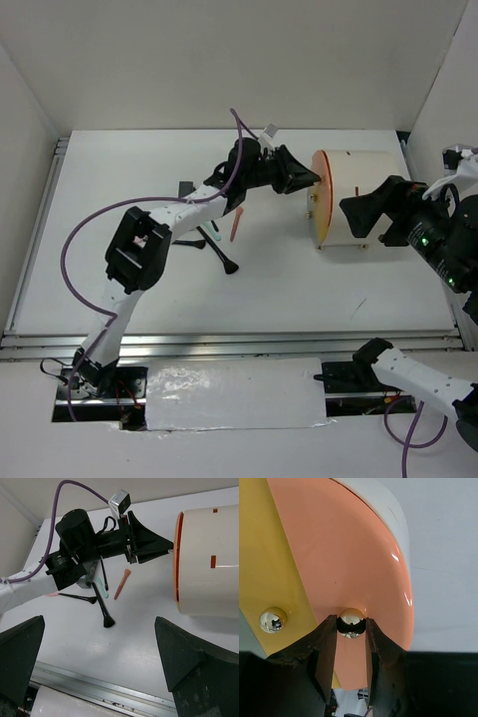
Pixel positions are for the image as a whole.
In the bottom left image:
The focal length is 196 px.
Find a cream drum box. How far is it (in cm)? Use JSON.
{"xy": [221, 562], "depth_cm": 32.7}
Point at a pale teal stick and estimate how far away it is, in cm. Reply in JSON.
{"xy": [101, 583], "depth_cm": 71.6}
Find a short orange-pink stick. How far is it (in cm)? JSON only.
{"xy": [121, 583], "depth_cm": 67.3}
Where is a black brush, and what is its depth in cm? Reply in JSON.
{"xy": [102, 605], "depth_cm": 67.0}
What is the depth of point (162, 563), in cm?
64.6
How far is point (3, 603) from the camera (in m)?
0.389
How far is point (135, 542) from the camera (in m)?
0.401
